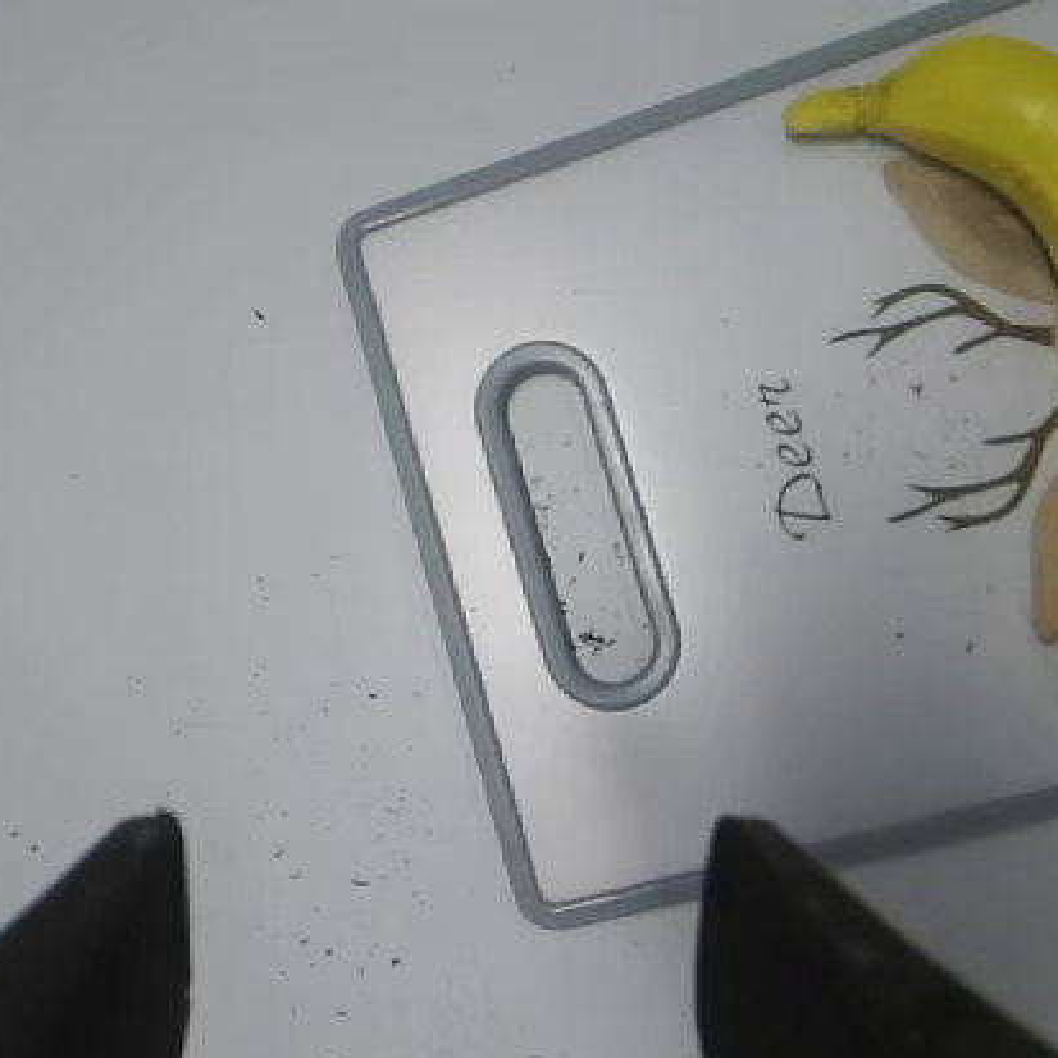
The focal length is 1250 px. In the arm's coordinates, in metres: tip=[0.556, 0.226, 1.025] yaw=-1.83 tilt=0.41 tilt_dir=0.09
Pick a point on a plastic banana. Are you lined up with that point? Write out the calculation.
Plastic banana: pixel (1002, 108)
Where the gripper would land: (556, 710)
Error right in the picture ≈ 0.113 m
Error up in the picture ≈ 0.158 m
Picture right, in the arm's axes = (cos(yaw), sin(yaw)) = (cos(-1.83), sin(-1.83)) = (-0.256, -0.967)
Picture up, in the arm's axes = (-sin(yaw), cos(yaw)) = (0.967, -0.256)
Move = error right * picture right + error up * picture up = 0.113 * (-0.256, -0.967) + 0.158 * (0.967, -0.256) = (0.124, -0.150) m
Goal = tip + move = (0.556, 0.226) + (0.124, -0.150) = (0.680, 0.076) m
Length of the move = sqrt(0.124^2 + (-0.150)^2) = 0.195 m
Lined up (within 0.02 m)? 0.195 >= 0.02, so no
